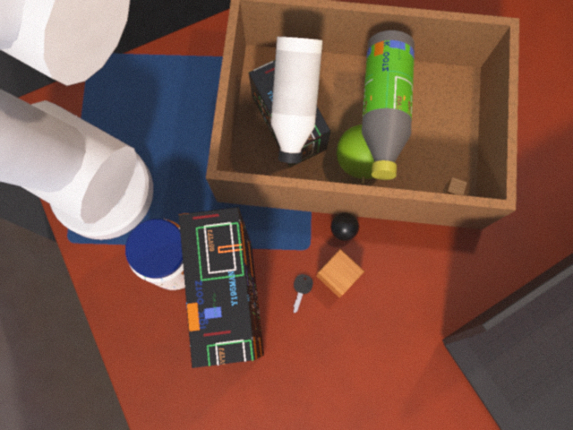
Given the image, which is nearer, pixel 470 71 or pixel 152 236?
pixel 152 236

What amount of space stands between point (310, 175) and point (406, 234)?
0.530ft

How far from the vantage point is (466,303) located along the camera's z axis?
0.787 m

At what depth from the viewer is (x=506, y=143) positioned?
2.347ft

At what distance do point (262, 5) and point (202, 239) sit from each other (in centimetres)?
36.1

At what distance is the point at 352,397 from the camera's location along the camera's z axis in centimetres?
76.0

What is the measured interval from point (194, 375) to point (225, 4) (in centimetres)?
92.9

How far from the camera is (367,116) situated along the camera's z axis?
713 millimetres

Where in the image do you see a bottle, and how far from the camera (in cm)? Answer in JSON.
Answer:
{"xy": [295, 94], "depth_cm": 68.7}

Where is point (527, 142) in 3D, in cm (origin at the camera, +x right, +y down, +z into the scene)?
(35.5, -10.6, 83.8)

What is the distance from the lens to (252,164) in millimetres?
827

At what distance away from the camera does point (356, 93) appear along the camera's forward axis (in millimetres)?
851

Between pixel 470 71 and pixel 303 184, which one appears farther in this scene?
pixel 470 71

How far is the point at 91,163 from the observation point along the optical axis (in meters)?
0.632

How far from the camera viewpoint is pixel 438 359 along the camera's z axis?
30.32 inches

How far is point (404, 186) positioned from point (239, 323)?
14.54 inches

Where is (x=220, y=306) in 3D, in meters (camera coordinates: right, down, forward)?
(-0.065, 0.091, 0.562)

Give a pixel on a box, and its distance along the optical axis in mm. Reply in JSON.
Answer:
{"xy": [219, 288], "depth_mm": 565}

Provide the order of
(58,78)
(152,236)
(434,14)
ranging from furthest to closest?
1. (434,14)
2. (152,236)
3. (58,78)
